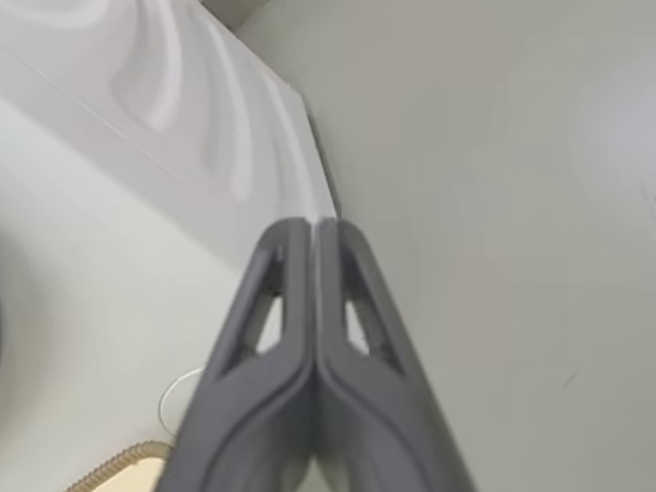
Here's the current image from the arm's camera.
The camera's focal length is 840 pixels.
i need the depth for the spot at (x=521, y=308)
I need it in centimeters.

Approximately 63.4 cm.

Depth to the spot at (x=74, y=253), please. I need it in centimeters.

54.3 cm.

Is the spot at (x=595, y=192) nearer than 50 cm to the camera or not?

No.

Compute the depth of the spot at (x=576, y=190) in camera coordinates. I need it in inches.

25.7 in from the camera.

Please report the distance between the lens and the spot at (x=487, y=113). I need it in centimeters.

Its depth is about 77.1 cm.

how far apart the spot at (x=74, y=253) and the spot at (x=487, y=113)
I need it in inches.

About 16.0 in, straight-line.

